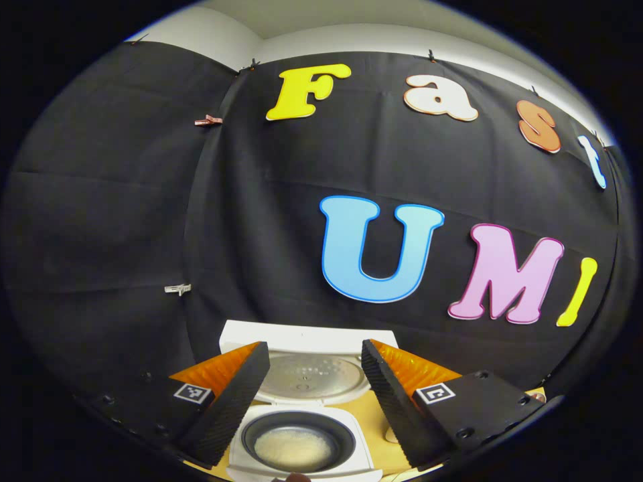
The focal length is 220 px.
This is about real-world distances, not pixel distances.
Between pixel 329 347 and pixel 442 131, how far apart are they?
64.7 cm

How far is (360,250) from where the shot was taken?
55.2cm

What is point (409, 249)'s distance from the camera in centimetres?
51.3

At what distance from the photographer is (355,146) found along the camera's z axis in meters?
0.549

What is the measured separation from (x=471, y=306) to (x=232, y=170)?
86.1cm

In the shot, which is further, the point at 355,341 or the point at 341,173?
the point at 341,173

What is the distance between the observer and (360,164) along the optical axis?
55.1 cm

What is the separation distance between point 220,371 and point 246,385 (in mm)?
17

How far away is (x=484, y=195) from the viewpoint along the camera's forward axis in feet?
1.435

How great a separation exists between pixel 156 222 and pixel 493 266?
1.014 meters

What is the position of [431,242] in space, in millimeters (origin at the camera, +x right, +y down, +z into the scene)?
(281, 3, 494)

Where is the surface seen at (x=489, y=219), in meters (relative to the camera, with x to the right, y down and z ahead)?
(0.440, -0.066, 0.432)

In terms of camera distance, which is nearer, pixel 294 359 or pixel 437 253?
pixel 294 359

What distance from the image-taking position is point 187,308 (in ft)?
2.188

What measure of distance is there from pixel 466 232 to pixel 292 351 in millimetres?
505

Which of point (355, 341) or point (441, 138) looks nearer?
point (355, 341)

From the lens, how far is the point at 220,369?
9.2 cm

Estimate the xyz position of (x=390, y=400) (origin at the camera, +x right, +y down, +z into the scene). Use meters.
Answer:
(0.036, 0.091, 0.075)

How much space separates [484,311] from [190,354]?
1067 millimetres

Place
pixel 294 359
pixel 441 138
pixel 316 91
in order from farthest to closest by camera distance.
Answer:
pixel 316 91
pixel 441 138
pixel 294 359

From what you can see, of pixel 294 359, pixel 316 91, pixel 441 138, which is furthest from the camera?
pixel 316 91

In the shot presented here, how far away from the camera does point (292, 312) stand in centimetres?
59.5

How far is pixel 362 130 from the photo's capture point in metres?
0.539
